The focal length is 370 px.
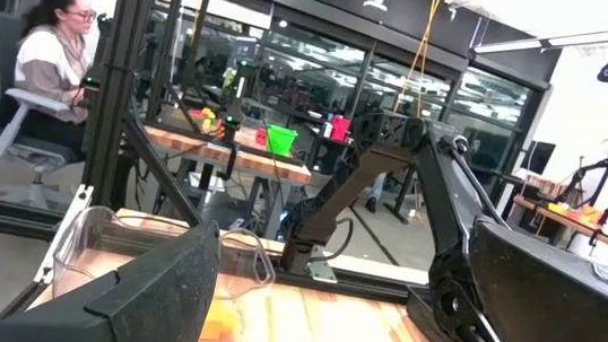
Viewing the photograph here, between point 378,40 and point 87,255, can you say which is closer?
point 87,255

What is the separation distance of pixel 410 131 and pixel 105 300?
38.1 cm

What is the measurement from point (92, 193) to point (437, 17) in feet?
15.870

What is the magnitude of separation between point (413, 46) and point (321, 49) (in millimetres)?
1155

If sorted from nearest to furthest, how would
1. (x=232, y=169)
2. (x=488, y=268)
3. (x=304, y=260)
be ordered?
(x=488, y=268)
(x=304, y=260)
(x=232, y=169)

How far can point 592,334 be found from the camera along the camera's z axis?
61 mm

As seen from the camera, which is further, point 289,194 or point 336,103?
point 336,103

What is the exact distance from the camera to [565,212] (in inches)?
120.35

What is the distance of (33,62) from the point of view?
1737mm

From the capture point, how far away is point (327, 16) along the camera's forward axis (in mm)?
4397

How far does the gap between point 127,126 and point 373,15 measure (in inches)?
174.58

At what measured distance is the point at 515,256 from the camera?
81 mm

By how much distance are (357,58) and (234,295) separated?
4.364 meters

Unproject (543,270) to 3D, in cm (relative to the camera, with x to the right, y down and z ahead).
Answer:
(4.9, 2.0, 7.3)

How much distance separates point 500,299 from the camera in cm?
8.7

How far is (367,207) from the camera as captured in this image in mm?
4563

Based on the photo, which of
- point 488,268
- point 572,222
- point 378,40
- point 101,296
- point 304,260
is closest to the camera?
point 101,296

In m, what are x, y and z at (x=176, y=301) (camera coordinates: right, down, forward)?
(-0.027, 0.028, 0.079)

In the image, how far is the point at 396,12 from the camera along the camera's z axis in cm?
446.6

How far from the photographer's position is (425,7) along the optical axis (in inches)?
176.71

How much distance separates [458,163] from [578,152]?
4295 mm

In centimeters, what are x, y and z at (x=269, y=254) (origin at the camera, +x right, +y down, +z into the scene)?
(-6.7, 16.5, 72.6)
